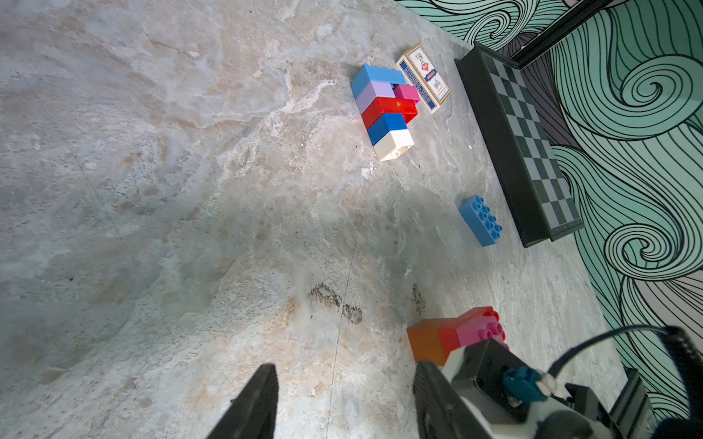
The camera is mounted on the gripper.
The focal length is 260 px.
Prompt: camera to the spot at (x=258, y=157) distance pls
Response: Around 23.3 cm

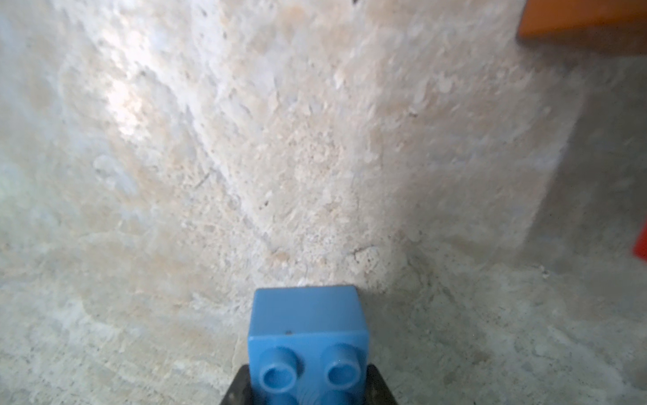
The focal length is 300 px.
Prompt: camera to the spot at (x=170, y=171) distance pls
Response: Around 7.4 cm

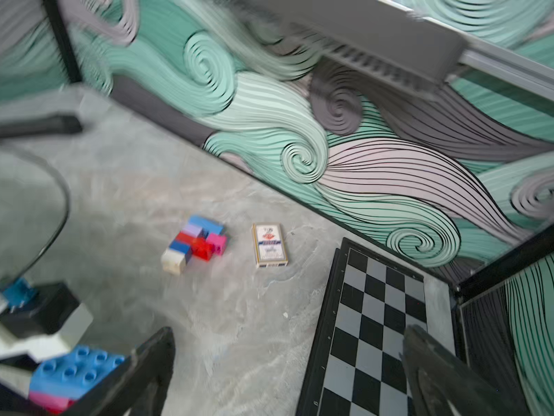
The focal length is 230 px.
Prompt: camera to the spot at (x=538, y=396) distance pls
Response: Around 32.5 cm

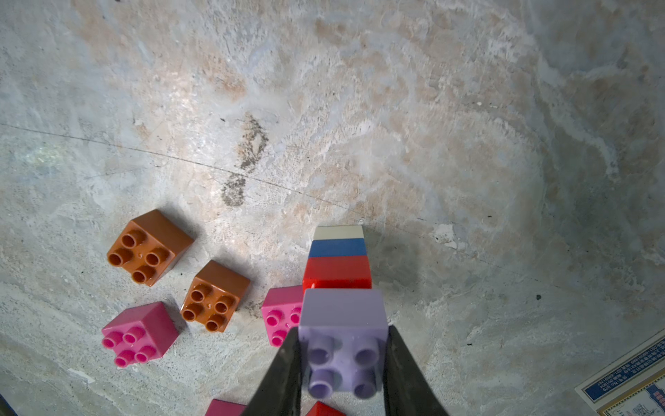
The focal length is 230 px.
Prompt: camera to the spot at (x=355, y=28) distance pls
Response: Around 12.4 cm

